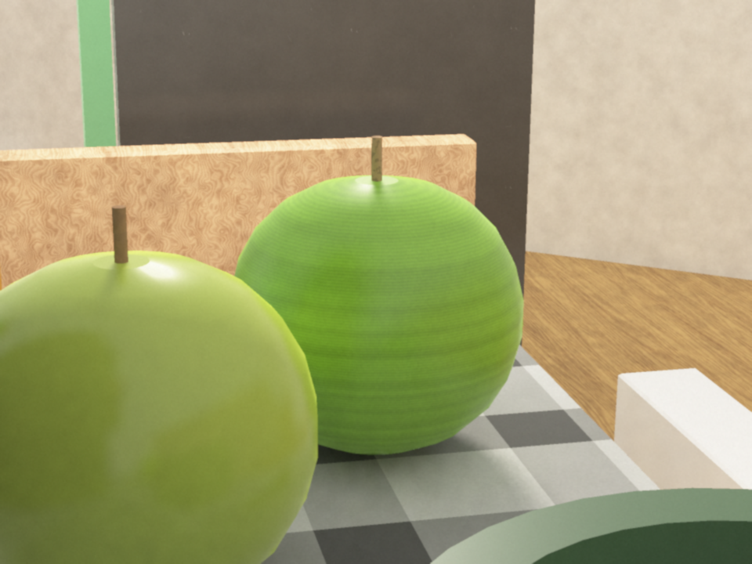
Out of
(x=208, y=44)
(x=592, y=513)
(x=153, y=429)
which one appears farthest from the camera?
(x=208, y=44)

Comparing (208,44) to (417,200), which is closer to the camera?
(417,200)

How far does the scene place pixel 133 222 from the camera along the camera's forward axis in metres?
1.54

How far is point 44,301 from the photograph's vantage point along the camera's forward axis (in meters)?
0.24

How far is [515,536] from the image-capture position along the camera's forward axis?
0.19m

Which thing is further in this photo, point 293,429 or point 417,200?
point 417,200

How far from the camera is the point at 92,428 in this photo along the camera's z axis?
0.23m

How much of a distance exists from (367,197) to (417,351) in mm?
37

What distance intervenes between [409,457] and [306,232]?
62mm

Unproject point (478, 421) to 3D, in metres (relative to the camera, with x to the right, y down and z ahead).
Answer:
(0.026, 0.035, 0.352)

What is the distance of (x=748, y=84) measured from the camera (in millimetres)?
3581

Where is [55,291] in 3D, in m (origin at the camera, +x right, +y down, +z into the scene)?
(-0.055, 0.002, 0.241)

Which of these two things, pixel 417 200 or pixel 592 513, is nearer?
pixel 592 513

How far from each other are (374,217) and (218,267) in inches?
50.43

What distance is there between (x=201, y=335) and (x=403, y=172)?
136.2cm

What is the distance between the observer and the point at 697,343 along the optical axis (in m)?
3.21

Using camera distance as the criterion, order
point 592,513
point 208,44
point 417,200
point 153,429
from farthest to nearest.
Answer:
point 208,44 > point 417,200 > point 153,429 > point 592,513

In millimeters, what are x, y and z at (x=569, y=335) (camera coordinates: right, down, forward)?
(450, 125, 3259)

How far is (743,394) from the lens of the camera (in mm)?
2904

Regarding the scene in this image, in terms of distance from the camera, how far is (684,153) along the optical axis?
145.67 inches

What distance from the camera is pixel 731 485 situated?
65.90 inches

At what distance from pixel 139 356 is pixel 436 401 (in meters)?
0.09

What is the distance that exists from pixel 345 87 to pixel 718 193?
2195mm
